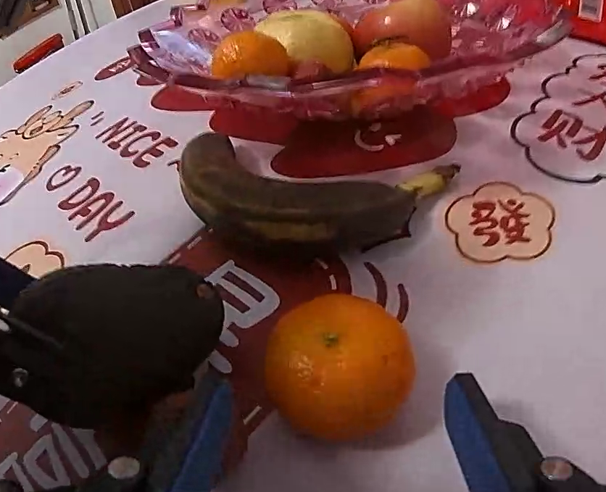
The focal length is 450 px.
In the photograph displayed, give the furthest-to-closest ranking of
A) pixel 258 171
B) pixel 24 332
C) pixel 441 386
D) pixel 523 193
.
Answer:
pixel 258 171, pixel 523 193, pixel 441 386, pixel 24 332

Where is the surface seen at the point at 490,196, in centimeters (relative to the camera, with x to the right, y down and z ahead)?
(8.9, -2.4, 19.7)

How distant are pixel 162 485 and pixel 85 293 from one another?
0.239 feet

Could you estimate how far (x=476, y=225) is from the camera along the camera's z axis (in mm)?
187

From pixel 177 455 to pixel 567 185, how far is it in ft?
0.69

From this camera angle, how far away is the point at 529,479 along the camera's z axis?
0.07m

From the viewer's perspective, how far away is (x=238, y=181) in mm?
189

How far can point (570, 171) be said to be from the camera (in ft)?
0.66

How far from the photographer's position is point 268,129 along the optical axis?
0.27 metres

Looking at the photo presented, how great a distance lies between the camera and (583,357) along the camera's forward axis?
133mm

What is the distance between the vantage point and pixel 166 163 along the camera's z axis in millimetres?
267

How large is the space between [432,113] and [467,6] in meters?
0.12

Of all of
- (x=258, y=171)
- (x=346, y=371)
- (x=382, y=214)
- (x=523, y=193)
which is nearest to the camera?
(x=346, y=371)

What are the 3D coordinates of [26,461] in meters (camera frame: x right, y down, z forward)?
(-0.117, 0.086, 0.141)

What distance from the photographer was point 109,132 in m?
0.32

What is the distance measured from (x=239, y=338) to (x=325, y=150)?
123 mm

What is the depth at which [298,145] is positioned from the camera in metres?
0.25

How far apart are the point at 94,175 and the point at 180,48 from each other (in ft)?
0.34

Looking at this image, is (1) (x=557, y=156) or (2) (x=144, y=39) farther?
(2) (x=144, y=39)

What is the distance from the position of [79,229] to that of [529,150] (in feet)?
0.86

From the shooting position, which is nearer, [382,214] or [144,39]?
[382,214]

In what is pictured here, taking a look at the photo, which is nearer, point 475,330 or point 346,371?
point 346,371

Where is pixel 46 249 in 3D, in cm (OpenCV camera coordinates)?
(-15.3, 0.1, 23.3)
